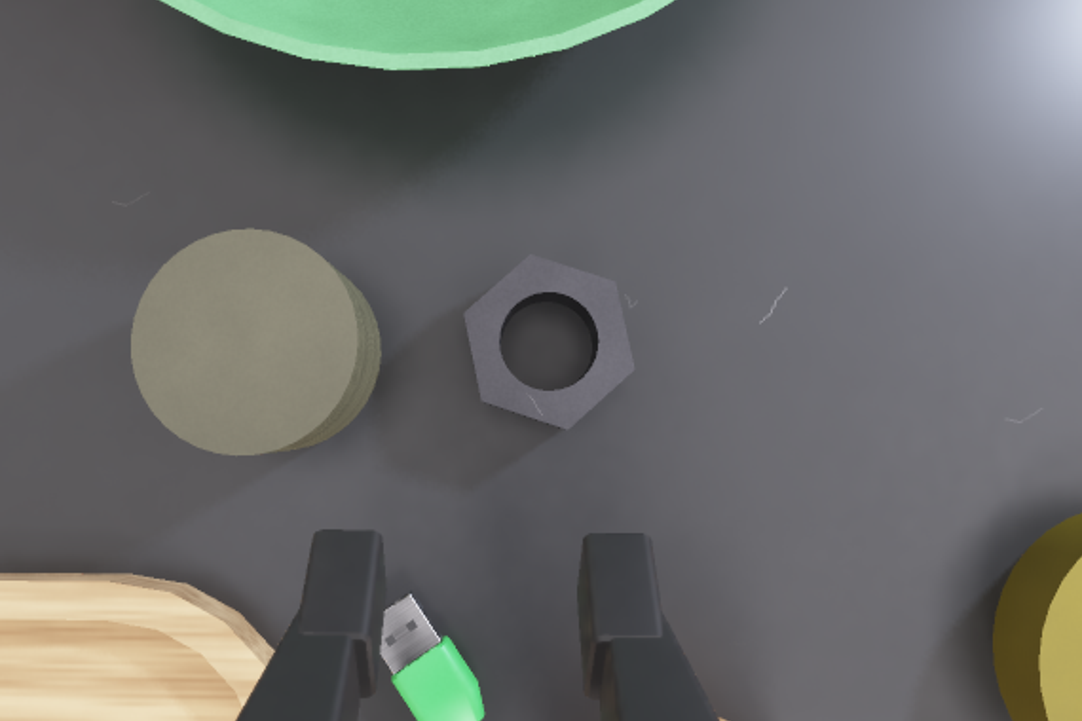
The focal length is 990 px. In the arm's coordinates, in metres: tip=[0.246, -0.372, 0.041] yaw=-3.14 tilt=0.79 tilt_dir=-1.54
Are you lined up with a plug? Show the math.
Plug: pixel (429, 670)
Going straight down, the gripper lands at: (495, 504)
Gap right in the image ≈ -0.013 m
Gap up in the image ≈ -0.033 m
Image right, in the arm's axes = (cos(yaw), sin(yaw)) = (cos(-3.14), sin(-3.14)) = (-1.000, -0.002)
Image up, in the arm's axes = (-sin(yaw), cos(yaw)) = (0.002, -1.000)
Move = gap right × image right + gap up × image up = -0.013 × (-1.000, -0.002) + (-0.033) × (0.002, -1.000) = (0.013, 0.033) m
Target = tip + move = (0.246, -0.372) + (0.013, 0.033) = (0.259, -0.339) m
Distance to move = √(0.013² + 0.033²) = 0.035 m
Lined up (within 0.02 m)? 0.035 ≥ 0.02, so no
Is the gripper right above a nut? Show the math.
Nut: pixel (566, 293)
Going straight down, the gripper lands at: (495, 504)
Gap right in the image ≈ 0.014 m
Gap up in the image ≈ 0.045 m
Image right, in the arm's axes = (cos(yaw), sin(yaw)) = (cos(-3.14), sin(-3.14)) = (-1.000, -0.002)
Image up, in the arm's axes = (-sin(yaw), cos(yaw)) = (0.002, -1.000)
Move = gap right × image right + gap up × image up = 0.014 × (-1.000, -0.002) + 0.045 × (0.002, -1.000) = (-0.014, -0.045) m
Target = tip + move = (0.246, -0.372) + (-0.014, -0.045) = (0.232, -0.417) m
Distance to move = √((-0.014)² + (-0.045)²) = 0.047 m
Lined up (within 0.02 m)? 0.047 ≥ 0.02, so no
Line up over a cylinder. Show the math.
Cylinder: pixel (253, 344)
Going straight down, the gripper lands at: (495, 504)
Gap right in the image ≈ -0.046 m
Gap up in the image ≈ 0.032 m
Image right, in the arm's axes = (cos(yaw), sin(yaw)) = (cos(-3.14), sin(-3.14)) = (-1.000, -0.002)
Image up, in the arm's axes = (-sin(yaw), cos(yaw)) = (0.002, -1.000)
Move = gap right × image right + gap up × image up = -0.046 × (-1.000, -0.002) + 0.032 × (0.002, -1.000) = (0.046, -0.032) m
Target = tip + move = (0.246, -0.372) + (0.046, -0.032) = (0.292, -0.404) m
Distance to move = √(0.046² + (-0.032)²) = 0.056 m
Lined up to begin with (within 0.02 m)? 0.056 ≥ 0.02, so no
